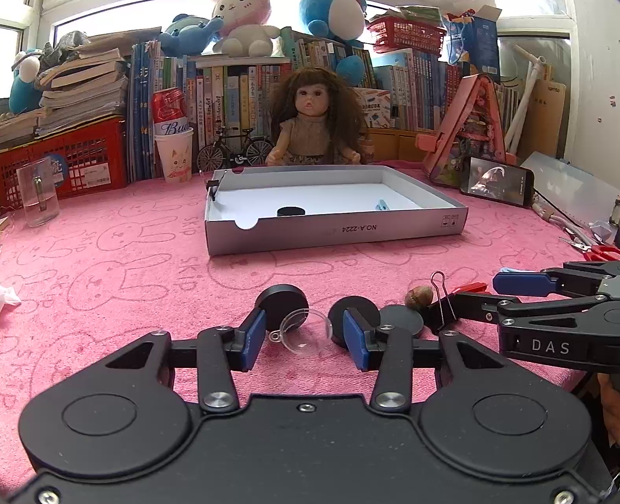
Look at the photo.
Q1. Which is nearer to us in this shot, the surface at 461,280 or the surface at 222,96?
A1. The surface at 461,280

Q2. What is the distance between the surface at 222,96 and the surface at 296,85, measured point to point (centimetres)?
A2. 17.5 centimetres

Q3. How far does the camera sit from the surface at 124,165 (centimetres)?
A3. 50.0 centimetres

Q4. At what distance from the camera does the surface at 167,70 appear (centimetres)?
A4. 47.2 centimetres

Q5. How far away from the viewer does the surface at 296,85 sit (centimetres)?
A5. 49.5 centimetres

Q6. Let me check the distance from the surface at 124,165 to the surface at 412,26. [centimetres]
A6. 79.4 centimetres

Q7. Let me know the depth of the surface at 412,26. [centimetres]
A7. 58.4 centimetres

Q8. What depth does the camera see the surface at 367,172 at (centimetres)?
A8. 51.1 centimetres

